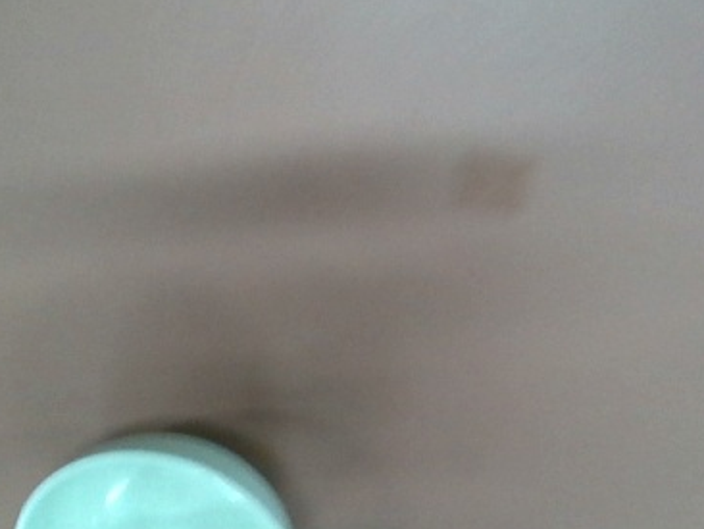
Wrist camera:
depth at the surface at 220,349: 34.9 centimetres
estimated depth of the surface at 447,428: 35.4 centimetres
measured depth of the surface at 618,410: 34.6 centimetres
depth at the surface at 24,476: 37.5 centimetres
